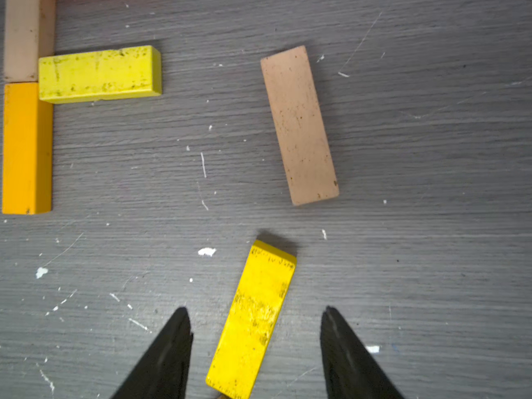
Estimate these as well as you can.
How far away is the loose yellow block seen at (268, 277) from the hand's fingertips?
Approx. 8.0cm.
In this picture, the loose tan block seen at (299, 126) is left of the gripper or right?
Right.
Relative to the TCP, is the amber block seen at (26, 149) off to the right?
No.
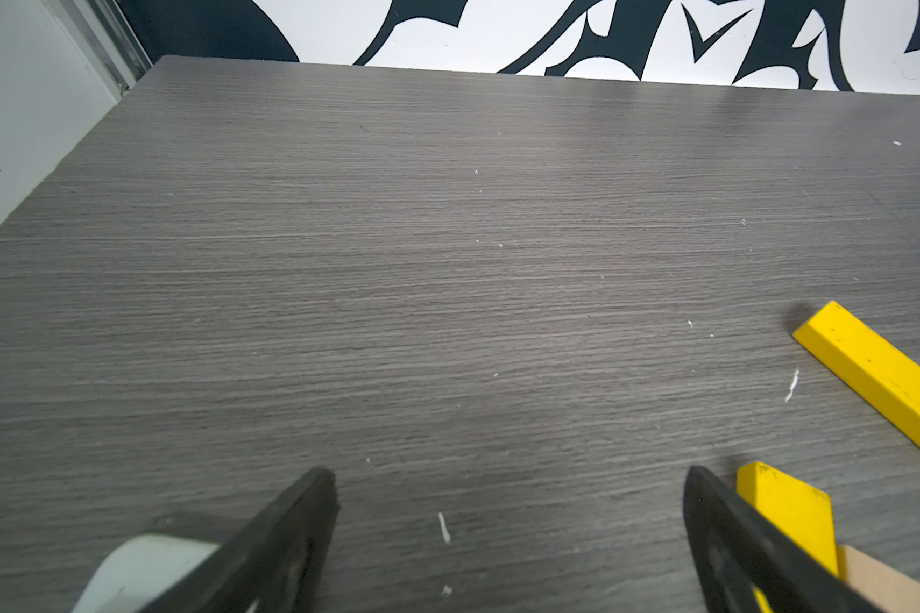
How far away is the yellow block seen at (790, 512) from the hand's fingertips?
Approx. 12.0cm.
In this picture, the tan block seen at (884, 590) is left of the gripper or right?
Right.
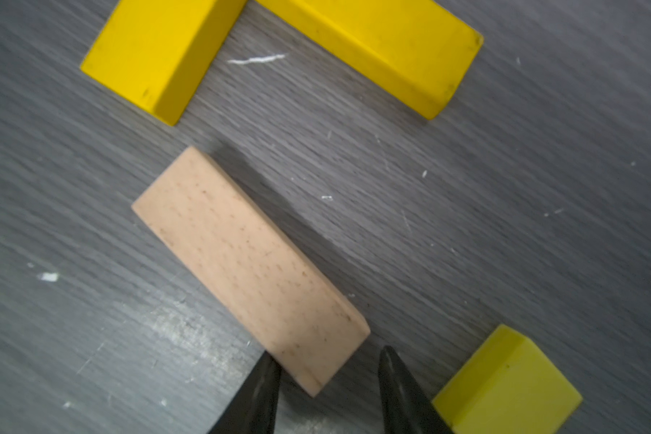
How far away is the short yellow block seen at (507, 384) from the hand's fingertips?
Approx. 6.0cm.
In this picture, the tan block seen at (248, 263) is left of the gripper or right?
Left.
